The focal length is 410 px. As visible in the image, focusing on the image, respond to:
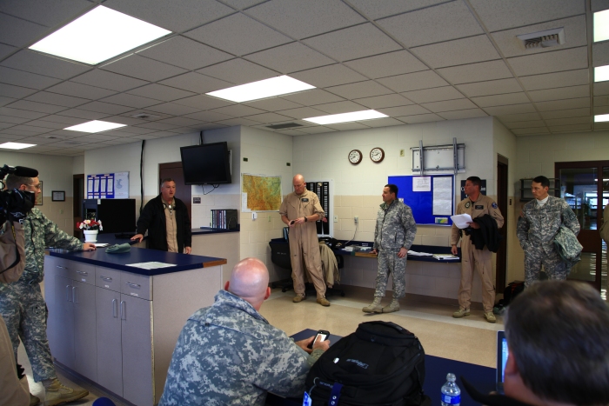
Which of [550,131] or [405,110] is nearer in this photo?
[405,110]

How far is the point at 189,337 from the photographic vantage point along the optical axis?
1.57 metres

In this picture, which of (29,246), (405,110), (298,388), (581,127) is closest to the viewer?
(298,388)

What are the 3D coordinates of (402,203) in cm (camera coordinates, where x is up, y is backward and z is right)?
(-1, -527, 126)

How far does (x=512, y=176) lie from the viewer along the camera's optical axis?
22.0 ft

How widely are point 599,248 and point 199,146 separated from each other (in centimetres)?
649

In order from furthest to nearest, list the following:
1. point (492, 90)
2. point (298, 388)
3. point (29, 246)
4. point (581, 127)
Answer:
point (581, 127)
point (492, 90)
point (29, 246)
point (298, 388)

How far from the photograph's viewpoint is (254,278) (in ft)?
5.58

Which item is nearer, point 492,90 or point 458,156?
point 492,90

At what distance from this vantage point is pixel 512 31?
9.12 feet

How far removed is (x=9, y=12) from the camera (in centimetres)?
249

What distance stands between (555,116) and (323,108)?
10.1 feet

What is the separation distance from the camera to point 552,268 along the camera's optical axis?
4.58m

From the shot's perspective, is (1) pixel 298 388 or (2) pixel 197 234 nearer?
(1) pixel 298 388

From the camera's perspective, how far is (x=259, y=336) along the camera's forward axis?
5.02 feet

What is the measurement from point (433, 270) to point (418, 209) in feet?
2.89

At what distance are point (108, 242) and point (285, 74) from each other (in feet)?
8.03

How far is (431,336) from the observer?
4.36 m

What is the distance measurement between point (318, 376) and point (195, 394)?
1.65 feet

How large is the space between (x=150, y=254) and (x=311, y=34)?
7.31 feet

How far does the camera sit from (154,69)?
3578 mm

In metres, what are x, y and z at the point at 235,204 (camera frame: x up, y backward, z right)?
(-0.03, -6.19, -1.04)

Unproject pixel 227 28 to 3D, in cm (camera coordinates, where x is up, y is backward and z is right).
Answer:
(116, -273, -51)
